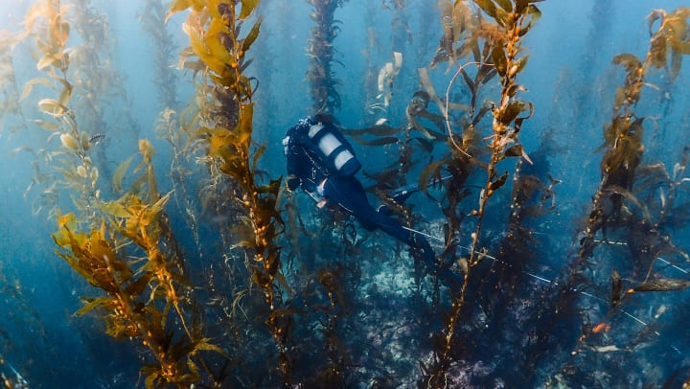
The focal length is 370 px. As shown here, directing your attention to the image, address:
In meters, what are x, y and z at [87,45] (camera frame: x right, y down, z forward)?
(-6.30, -3.65, 9.15)

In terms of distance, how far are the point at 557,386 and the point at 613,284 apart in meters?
2.70

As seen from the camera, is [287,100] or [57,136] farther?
[287,100]

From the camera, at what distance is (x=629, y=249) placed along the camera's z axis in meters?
5.56

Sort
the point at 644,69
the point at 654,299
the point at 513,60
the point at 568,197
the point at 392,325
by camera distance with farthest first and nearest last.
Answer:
the point at 568,197, the point at 654,299, the point at 392,325, the point at 644,69, the point at 513,60

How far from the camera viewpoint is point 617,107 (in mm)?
3568

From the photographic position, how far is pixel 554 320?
4609 millimetres

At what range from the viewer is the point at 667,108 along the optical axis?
1111 cm

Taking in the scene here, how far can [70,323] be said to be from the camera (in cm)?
705

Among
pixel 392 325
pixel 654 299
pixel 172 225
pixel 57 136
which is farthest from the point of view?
pixel 57 136

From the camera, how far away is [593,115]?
17.0m

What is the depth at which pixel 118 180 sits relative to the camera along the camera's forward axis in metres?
3.93

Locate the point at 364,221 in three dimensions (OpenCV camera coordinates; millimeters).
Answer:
(259, 359, 4918)

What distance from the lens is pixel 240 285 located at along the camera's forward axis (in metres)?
6.88

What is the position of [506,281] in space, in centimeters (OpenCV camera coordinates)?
(222, 119, 513)

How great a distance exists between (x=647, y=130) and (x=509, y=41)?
56.7 ft

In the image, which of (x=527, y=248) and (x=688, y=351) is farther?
(x=688, y=351)

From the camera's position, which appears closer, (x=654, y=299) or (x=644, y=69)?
(x=644, y=69)

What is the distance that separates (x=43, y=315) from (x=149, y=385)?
7.67 metres

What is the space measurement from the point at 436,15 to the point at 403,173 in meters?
12.2

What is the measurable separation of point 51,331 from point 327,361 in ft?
19.1

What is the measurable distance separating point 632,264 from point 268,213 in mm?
6628

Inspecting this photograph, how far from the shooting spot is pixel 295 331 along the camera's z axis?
582cm
